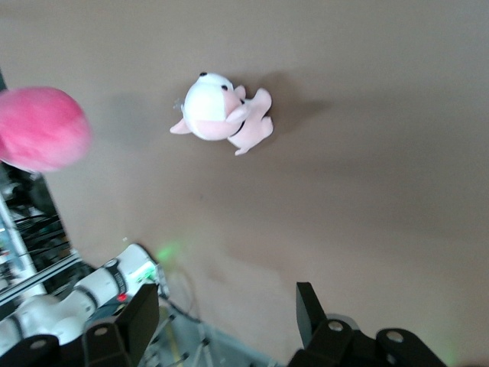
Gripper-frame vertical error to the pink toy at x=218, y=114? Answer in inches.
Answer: Up by 5.4 in
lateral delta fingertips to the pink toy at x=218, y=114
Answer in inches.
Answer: Left by 1.3 in
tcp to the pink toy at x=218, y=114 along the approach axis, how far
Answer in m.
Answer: 0.337 m
